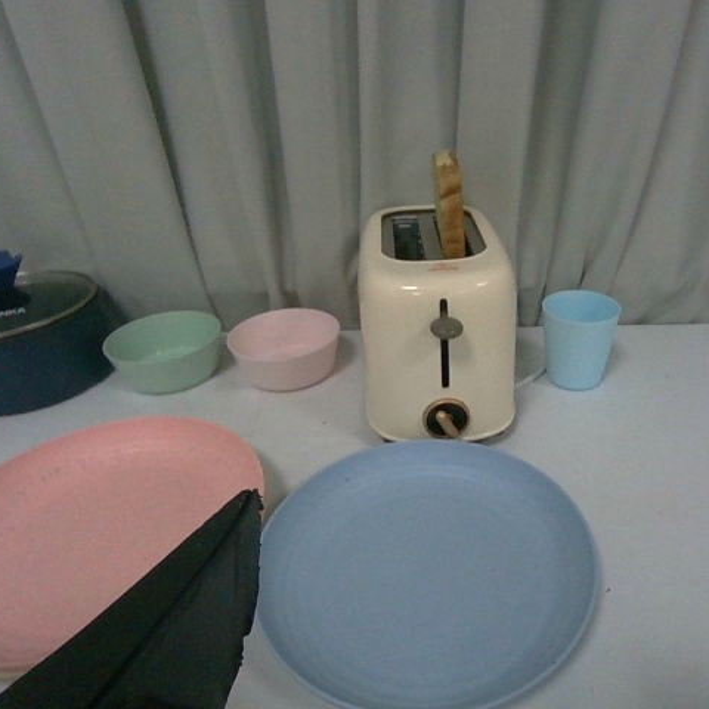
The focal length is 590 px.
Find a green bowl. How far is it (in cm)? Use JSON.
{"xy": [164, 368], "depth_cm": 60.1}
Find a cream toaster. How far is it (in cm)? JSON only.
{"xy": [436, 313], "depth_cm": 45.6}
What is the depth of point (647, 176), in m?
0.616
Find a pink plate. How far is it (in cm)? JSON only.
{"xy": [65, 525], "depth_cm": 45.4}
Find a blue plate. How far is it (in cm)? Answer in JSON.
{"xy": [430, 569], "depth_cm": 41.0}
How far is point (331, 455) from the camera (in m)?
0.530
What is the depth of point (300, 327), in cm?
69.0
